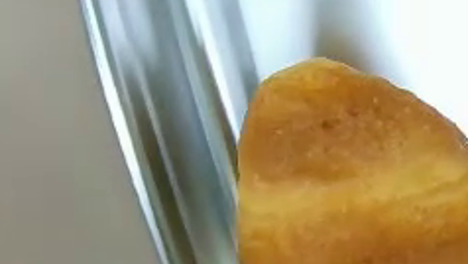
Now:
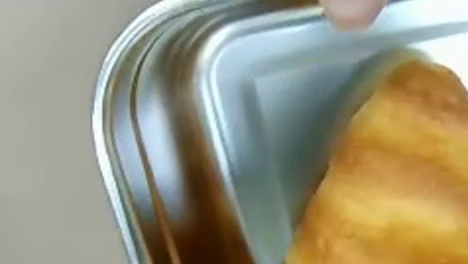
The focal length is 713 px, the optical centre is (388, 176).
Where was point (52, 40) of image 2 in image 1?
out of view
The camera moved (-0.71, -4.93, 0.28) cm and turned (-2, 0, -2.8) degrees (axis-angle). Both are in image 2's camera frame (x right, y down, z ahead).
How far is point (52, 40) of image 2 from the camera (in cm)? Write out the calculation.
Match in image 1: out of view, so can't triangulate
Estimated depth: about 19.1 cm
